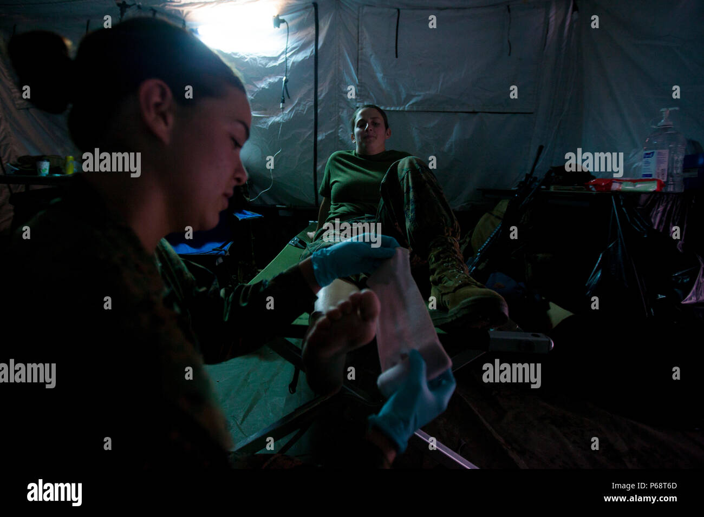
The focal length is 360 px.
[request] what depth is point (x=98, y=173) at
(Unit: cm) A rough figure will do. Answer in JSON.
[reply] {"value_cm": 36}
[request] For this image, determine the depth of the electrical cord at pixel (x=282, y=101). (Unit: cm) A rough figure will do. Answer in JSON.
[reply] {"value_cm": 184}
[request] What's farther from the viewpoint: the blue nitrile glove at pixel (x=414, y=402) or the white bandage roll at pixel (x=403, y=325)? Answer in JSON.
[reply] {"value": "white bandage roll"}
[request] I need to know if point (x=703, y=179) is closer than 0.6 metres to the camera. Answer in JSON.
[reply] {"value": false}
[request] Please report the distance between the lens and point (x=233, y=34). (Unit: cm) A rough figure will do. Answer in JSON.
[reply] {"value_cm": 178}
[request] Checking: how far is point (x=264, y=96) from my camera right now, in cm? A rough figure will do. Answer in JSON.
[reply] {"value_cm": 185}
